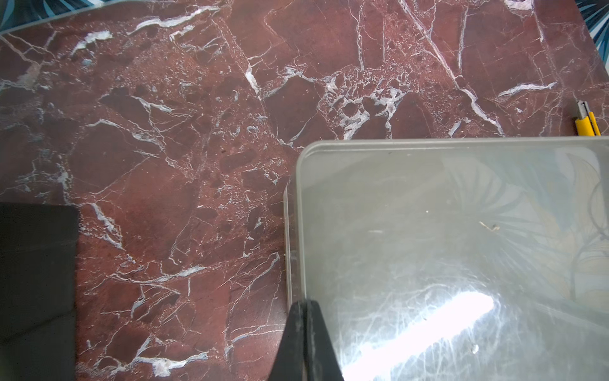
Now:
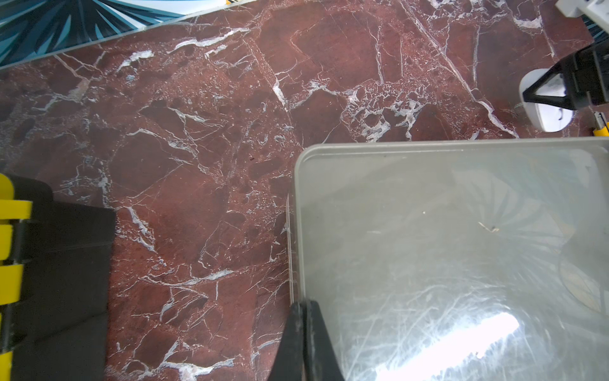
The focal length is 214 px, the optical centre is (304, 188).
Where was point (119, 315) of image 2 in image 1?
[88, 313]
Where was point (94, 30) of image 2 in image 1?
[42, 6]
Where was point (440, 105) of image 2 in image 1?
[422, 93]
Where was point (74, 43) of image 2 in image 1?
[22, 21]
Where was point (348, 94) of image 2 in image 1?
[326, 81]
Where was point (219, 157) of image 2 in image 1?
[188, 149]
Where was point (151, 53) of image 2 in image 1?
[109, 34]
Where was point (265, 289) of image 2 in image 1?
[238, 284]
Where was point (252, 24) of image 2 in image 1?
[221, 2]
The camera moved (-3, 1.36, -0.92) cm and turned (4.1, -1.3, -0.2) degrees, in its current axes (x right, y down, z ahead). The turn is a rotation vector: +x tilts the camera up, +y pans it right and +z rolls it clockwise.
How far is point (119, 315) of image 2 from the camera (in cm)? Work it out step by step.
Same point in image 1: (88, 313)
Lens distortion: small, but non-square pixels can throw off triangulation
Depth ≈ 27.0 cm
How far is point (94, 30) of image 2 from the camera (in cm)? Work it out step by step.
Same point in image 1: (42, 6)
Lens distortion: small, but non-square pixels can throw off triangulation
Depth ≈ 32.2 cm
